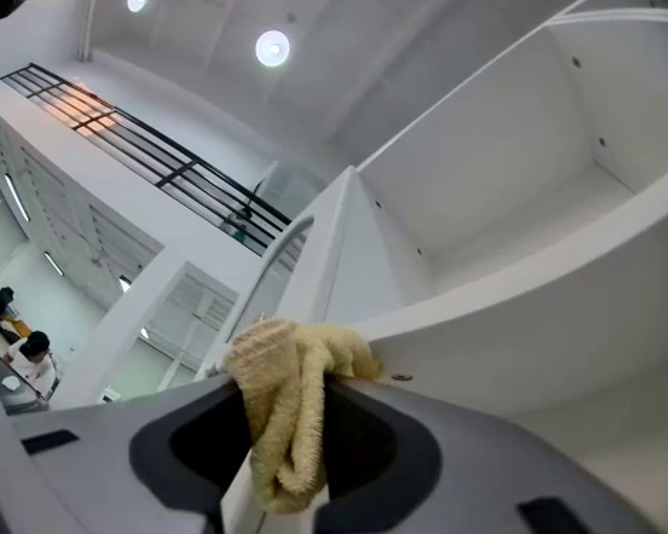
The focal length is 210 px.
Q: Let me know the depth of the cloth at pixel (288, 402).
A: 8 centimeters from the camera.
Q: Depth to pixel (220, 289), please.
A: 166 centimeters from the camera.
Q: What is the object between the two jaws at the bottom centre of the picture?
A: It is a fuzzy cloth or small towel.
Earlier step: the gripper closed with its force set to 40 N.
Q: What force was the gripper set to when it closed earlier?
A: 40 N
Q: Is pixel (106, 147) nearer to the camera than pixel (288, 141), or the other way round?
A: Pixel (106, 147) is closer.
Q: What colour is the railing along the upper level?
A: Black
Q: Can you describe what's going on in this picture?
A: A gripper with dark jaws is holding a pale yellow cloth next to a piece of white furniture with open compartments. The view tilts up toward a high ceiling with round lights and an upper level with a railing. A person with dark hair is visible at the far left.
Q: Pixel (161, 138) and pixel (138, 222): which is further from the camera?
A: pixel (161, 138)
